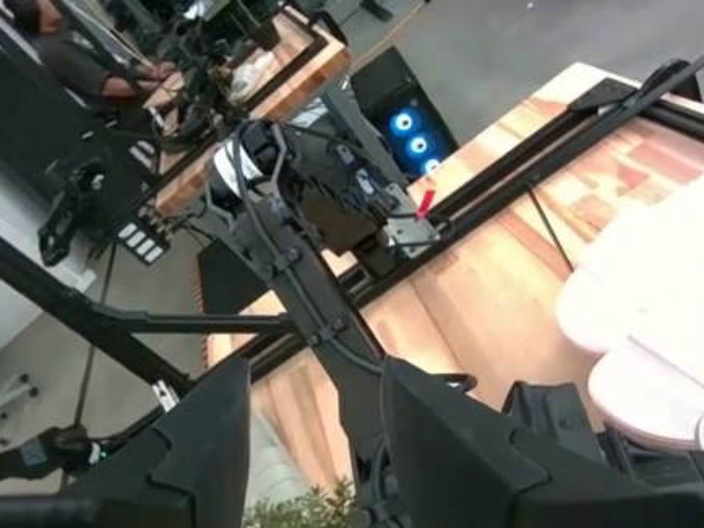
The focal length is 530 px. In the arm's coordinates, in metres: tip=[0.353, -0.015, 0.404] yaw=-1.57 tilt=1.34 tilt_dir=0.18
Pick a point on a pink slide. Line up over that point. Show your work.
Pink slide: at (675, 238)
Spot straight below the gripper: below the image
Gap right in the image ~ 0.154 m
Gap up in the image ~ 0.286 m
Image right, in the arm's axes = (cos(yaw), sin(yaw)) = (cos(-1.57), sin(-1.57)) = (0.001, -1.000)
Image up, in the arm's axes = (-sin(yaw), cos(yaw)) = (1.000, 0.001)
Move = gap right * image right + gap up * image up = 0.154 * (0.001, -1.000) + 0.286 * (1.000, 0.001) = (0.286, -0.154) m
New position = tip + move = (0.353, -0.015) + (0.286, -0.154) = (0.639, -0.169) m
Distance to move = sqrt(0.286**2 + (-0.154)**2) = 0.325 m
Already lined up (within 0.02 m)? 0.325 >= 0.02, so no
